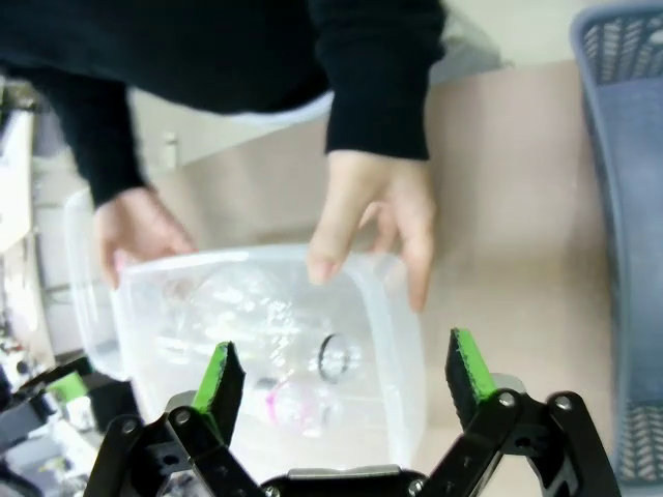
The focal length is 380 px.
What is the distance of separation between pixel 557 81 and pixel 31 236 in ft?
6.14

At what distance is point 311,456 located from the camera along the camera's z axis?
1.389 feet

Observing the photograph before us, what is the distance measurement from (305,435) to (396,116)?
1.216 ft

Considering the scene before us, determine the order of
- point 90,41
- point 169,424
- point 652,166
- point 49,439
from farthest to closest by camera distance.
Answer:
point 49,439, point 90,41, point 652,166, point 169,424

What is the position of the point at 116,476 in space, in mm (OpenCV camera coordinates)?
(-58, 59, 77)

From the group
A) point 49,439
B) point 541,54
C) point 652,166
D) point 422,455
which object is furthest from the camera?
point 49,439

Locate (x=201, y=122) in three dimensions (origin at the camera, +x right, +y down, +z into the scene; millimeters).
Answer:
(-638, -654, 1687)

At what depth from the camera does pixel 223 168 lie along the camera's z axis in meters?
0.49

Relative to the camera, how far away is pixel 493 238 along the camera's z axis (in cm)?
31.3

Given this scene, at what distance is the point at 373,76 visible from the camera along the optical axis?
9.46 inches

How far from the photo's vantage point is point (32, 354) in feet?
5.07

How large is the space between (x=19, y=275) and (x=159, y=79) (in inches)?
75.37

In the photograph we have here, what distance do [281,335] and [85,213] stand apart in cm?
49.3

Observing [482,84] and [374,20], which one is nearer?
[374,20]

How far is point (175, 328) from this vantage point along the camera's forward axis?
16.58 inches

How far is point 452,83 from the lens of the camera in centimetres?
31.7

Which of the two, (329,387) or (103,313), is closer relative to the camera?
(329,387)

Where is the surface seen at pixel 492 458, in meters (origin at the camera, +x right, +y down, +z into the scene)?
(0.040, 0.050, 0.079)

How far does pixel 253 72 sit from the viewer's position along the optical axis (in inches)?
15.63

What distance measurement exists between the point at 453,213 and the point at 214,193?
329 millimetres

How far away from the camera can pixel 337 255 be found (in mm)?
246

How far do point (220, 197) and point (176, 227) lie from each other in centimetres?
10.8

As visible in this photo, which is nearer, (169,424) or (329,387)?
(169,424)
